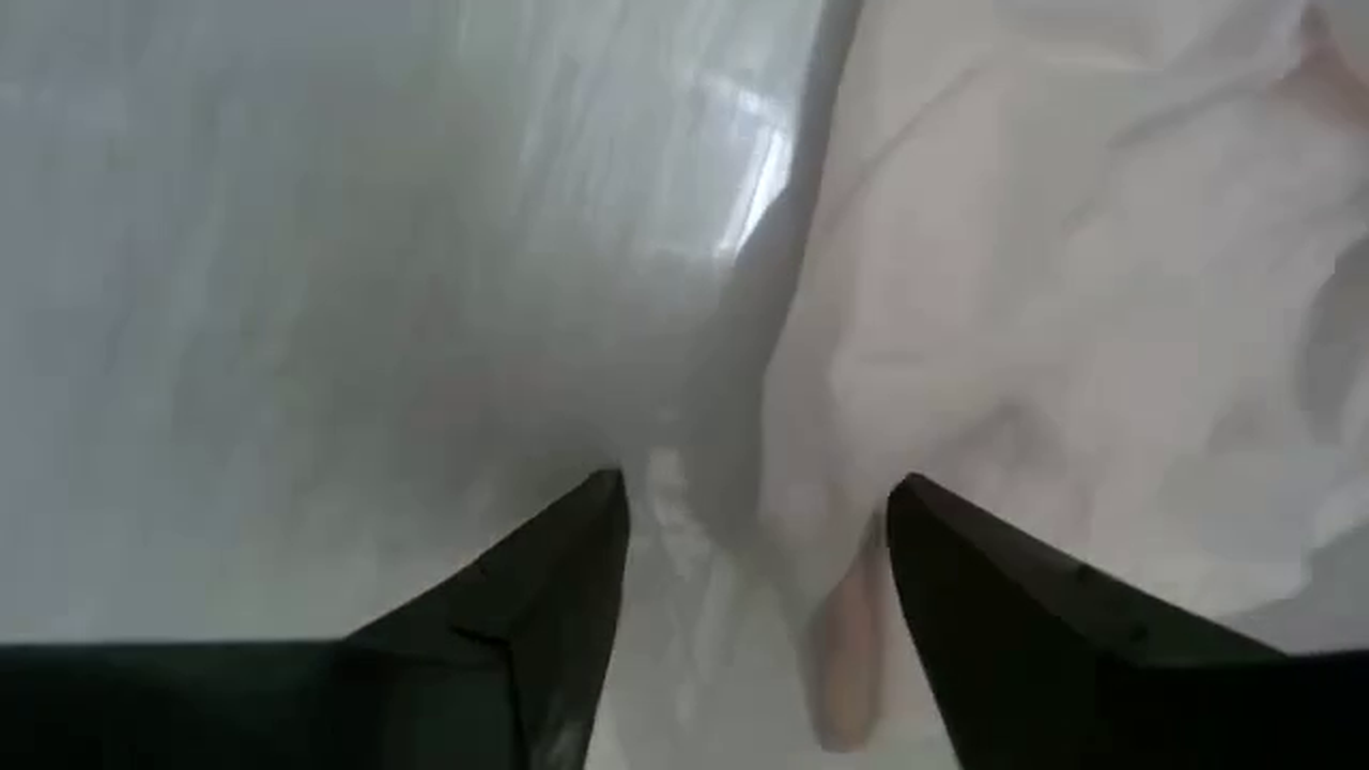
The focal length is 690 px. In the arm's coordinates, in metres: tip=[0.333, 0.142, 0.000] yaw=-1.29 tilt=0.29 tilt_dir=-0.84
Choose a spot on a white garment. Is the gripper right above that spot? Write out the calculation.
White garment: pixel (1085, 225)
Going straight down, the gripper lands at: (754, 504)
Error right in the image ≈ 0.054 m
Error up in the image ≈ 0.043 m
Image right, in the arm's axes = (cos(yaw), sin(yaw)) = (cos(-1.29), sin(-1.29)) = (0.277, -0.961)
Image up, in the arm's axes = (-sin(yaw), cos(yaw)) = (0.961, 0.277)
Move = error right * image right + error up * image up = 0.054 * (0.277, -0.961) + 0.043 * (0.961, 0.277) = (0.056, -0.040) m
Goal = tip + move = (0.333, 0.142) + (0.056, -0.040) = (0.389, 0.102) m
Length of the move = sqrt(0.056^2 + (-0.040)^2) = 0.069 m
Lined up (within 0.02 m)? 0.069 >= 0.02, so no
